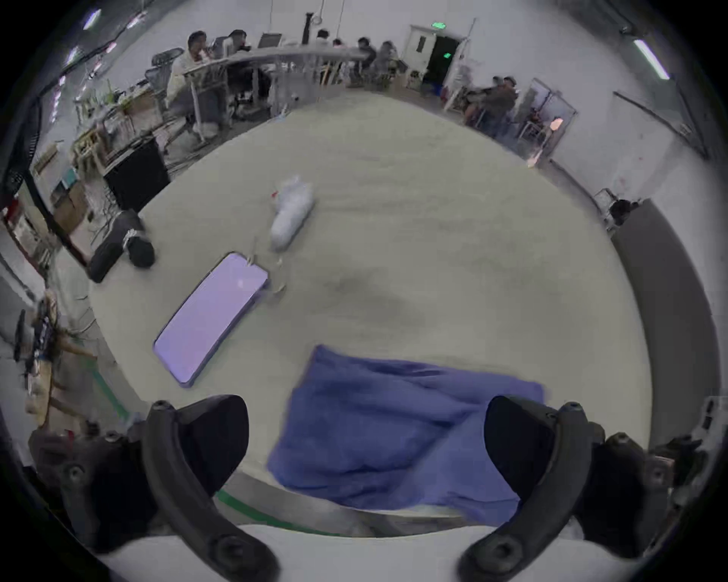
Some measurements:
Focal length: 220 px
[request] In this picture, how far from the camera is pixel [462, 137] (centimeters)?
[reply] ~77.5 cm
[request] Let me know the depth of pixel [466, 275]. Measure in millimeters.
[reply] ~331 mm
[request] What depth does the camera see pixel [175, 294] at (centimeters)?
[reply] ~21.8 cm
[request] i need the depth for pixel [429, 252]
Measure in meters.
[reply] ~0.336 m
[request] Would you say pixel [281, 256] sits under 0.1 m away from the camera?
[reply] No
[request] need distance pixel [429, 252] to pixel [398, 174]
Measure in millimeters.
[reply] ~226 mm
